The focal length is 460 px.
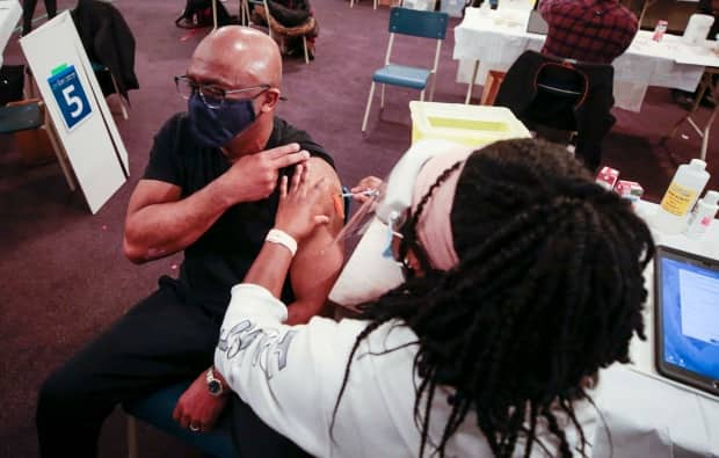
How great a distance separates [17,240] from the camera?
238cm

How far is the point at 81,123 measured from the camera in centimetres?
251

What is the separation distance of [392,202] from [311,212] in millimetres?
444

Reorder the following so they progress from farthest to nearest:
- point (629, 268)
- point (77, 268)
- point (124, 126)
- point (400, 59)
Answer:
point (400, 59)
point (124, 126)
point (77, 268)
point (629, 268)

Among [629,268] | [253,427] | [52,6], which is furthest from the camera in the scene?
[52,6]

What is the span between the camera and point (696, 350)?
3.08 ft

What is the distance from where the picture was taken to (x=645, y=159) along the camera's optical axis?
12.2 ft

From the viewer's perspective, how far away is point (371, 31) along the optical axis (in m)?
6.32

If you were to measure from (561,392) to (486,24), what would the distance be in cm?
338

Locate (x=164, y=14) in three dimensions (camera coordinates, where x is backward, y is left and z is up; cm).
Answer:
(-604, 254, 279)

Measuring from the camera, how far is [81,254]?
7.63 ft

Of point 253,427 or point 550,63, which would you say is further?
point 550,63

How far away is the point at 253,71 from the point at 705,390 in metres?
1.24

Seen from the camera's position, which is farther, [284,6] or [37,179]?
[284,6]

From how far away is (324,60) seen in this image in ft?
16.9

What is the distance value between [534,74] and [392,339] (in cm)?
243

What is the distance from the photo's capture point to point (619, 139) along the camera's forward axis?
13.2 feet

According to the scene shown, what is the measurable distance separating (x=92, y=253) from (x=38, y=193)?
744 mm

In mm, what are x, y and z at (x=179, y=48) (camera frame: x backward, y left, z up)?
(-5035, 1955, 1962)

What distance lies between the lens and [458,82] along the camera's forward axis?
479 cm

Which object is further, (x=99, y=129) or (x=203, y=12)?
(x=203, y=12)

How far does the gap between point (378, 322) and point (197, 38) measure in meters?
5.51

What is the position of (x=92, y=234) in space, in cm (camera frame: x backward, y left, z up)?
(-245, 141, -3)
